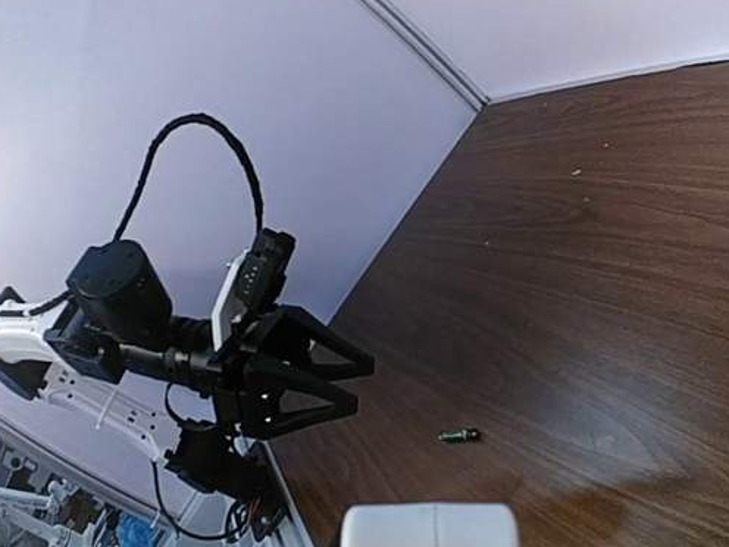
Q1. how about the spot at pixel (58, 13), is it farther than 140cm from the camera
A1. no

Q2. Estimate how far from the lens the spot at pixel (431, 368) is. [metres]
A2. 0.543m

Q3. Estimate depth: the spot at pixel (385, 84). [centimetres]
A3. 87.5cm

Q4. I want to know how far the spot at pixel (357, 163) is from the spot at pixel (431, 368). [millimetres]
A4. 457mm

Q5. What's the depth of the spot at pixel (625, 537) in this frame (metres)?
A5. 0.260m

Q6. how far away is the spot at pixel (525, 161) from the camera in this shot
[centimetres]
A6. 64.6cm

